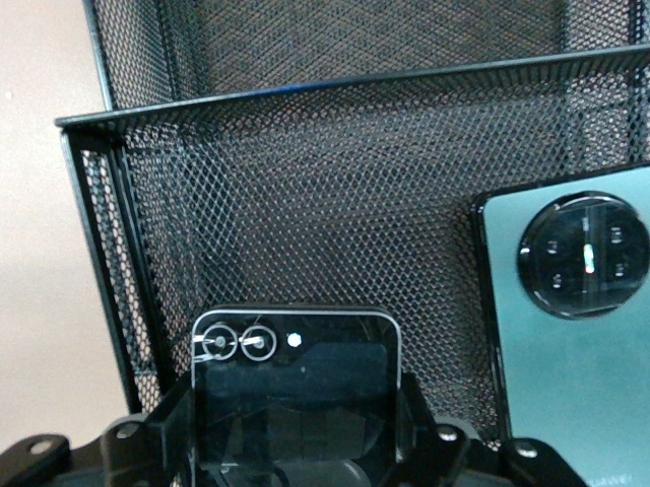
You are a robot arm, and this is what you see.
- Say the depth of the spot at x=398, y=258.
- Approximately 276 mm
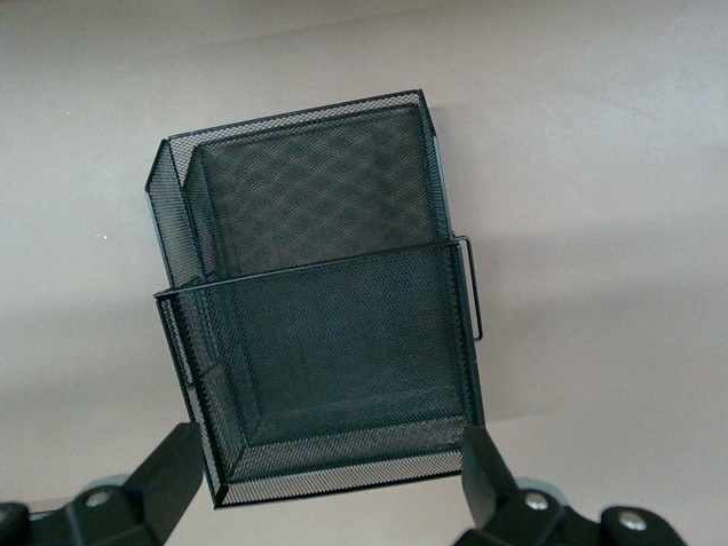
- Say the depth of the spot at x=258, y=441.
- Approximately 484 mm
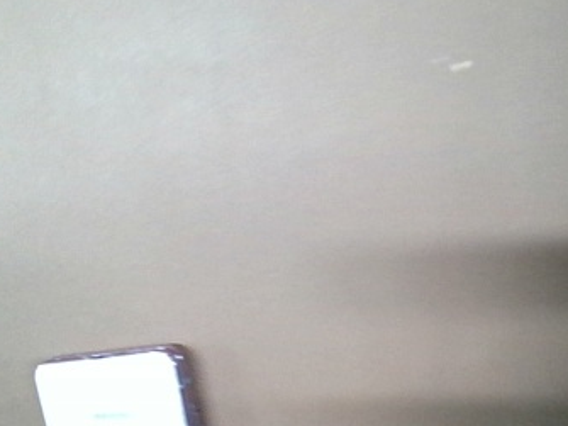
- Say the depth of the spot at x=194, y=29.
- Approximately 301 mm
